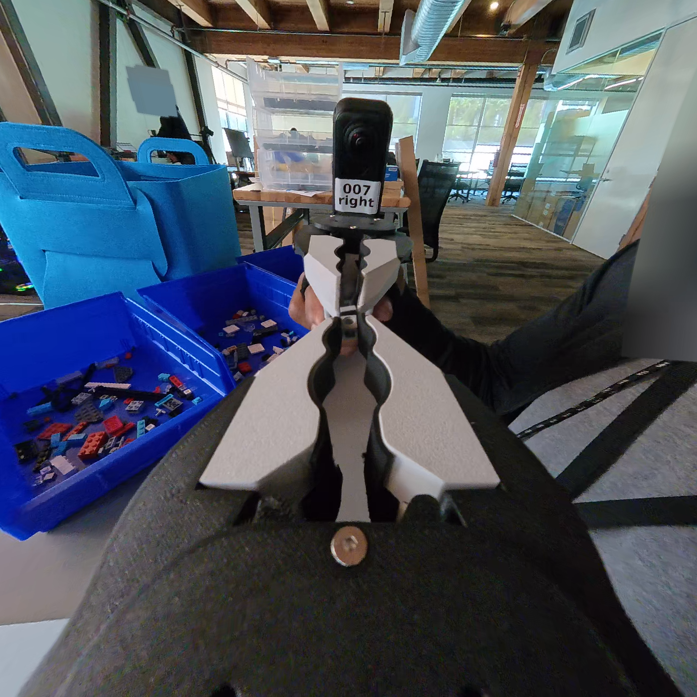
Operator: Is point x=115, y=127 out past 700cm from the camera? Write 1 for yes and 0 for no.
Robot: 0
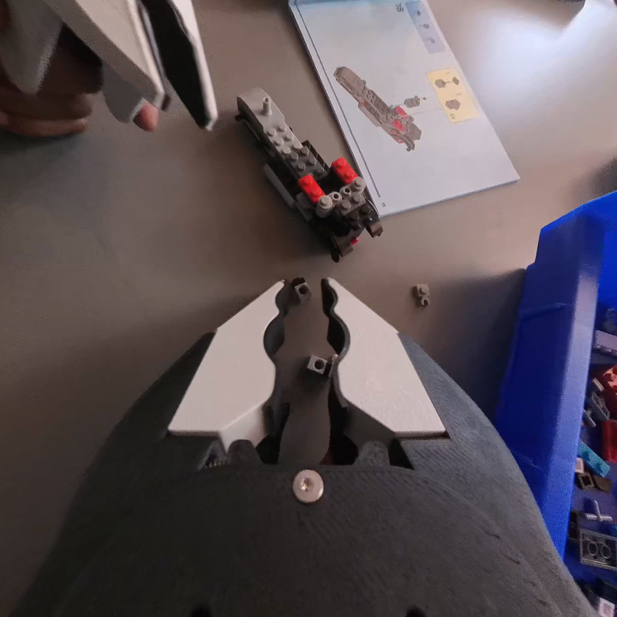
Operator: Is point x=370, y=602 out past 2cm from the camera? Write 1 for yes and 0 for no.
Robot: 1
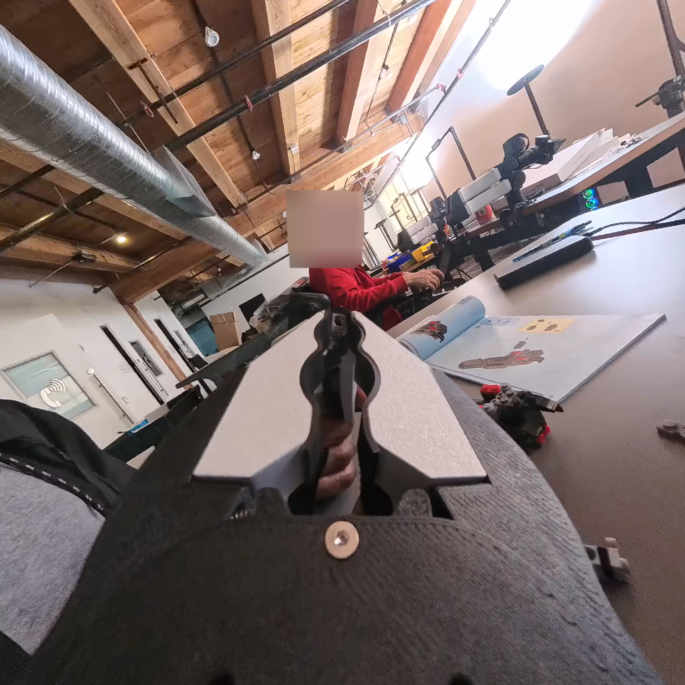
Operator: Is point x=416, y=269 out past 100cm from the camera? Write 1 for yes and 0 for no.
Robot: 1
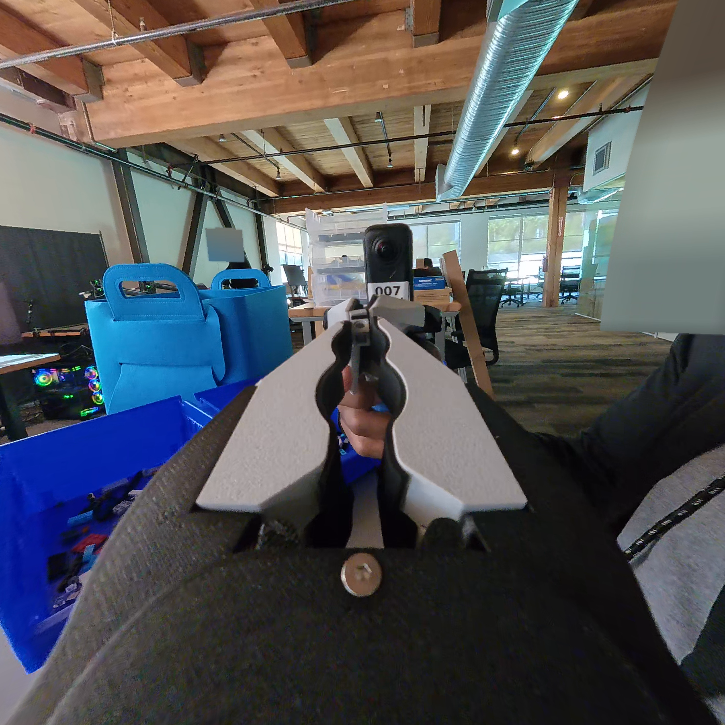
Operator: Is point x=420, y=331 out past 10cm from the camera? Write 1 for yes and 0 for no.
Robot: 1
